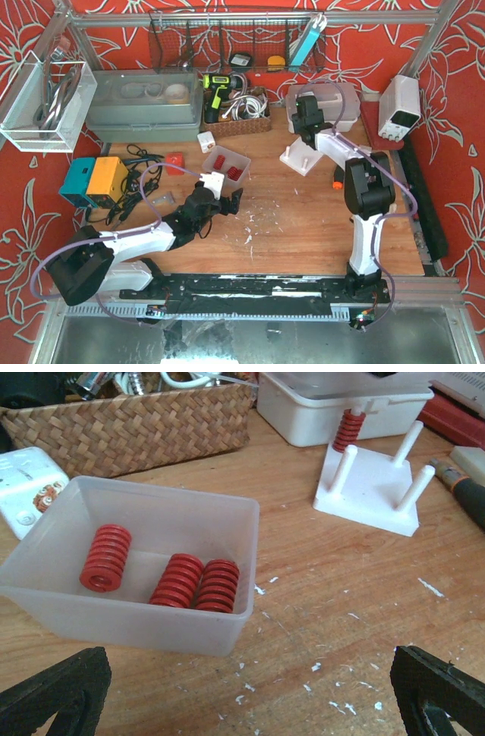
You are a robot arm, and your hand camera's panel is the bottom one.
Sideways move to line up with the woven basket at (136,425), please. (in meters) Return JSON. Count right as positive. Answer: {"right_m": -0.121}
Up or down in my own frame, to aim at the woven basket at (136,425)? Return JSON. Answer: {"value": "up"}
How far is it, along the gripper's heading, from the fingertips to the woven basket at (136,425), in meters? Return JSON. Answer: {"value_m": 0.265}
